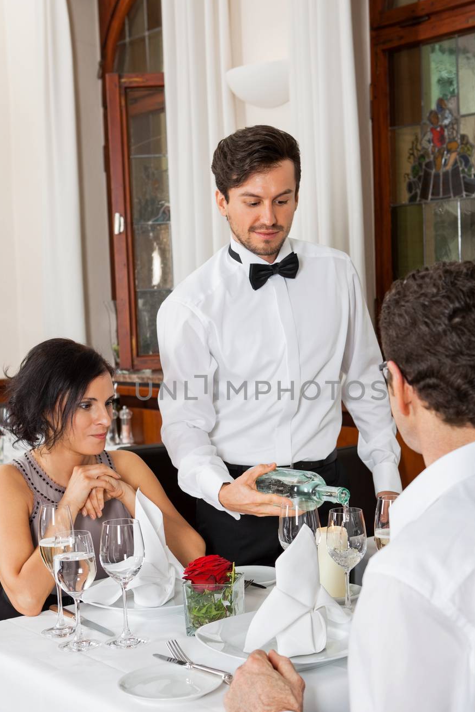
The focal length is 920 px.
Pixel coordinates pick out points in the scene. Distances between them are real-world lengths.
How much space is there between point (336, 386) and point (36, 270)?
13.2 feet

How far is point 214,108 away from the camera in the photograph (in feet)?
14.4

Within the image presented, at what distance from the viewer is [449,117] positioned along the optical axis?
377 cm

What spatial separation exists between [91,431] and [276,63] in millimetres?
2427

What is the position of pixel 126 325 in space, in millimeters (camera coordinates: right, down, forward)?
(-599, -166, 4985)

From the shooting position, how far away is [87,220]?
223 inches

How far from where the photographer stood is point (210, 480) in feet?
6.89

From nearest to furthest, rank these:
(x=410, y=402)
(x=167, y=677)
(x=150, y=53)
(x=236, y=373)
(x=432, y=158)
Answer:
(x=410, y=402)
(x=167, y=677)
(x=236, y=373)
(x=432, y=158)
(x=150, y=53)

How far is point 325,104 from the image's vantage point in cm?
379

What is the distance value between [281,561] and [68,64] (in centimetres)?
459

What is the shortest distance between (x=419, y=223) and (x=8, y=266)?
3.18m

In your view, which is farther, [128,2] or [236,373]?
[128,2]

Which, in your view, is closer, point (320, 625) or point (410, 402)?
point (410, 402)

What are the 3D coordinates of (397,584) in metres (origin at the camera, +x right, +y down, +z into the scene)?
(0.17, 0.24, 0.94)

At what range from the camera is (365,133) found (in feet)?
12.7

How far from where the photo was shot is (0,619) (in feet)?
6.84

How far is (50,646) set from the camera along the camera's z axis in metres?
1.58

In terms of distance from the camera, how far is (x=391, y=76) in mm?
3975

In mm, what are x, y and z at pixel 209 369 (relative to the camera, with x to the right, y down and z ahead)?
(-72, 36, 2335)

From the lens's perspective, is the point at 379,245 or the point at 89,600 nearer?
the point at 89,600

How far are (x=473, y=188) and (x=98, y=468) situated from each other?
2.20 m

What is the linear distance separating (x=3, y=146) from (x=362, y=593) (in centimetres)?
561

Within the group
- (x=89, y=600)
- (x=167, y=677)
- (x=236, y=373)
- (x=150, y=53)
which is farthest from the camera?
(x=150, y=53)
